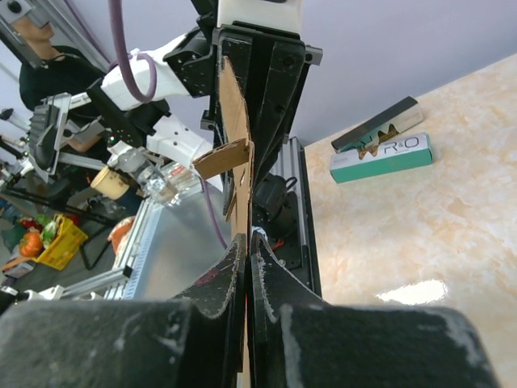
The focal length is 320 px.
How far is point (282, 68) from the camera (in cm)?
21.3
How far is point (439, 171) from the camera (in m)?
0.559
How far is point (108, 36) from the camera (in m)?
0.688
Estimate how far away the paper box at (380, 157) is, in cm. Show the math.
Physical span ≈ 18.3 cm
Edge pixels: (330, 169), (430, 147)
Span in the image = √((430 - 330)² + (169 - 147)²) = 102 px
Distance = focal length · physical span / span in the image = 320 · 18.3 / 102 = 57.4 cm
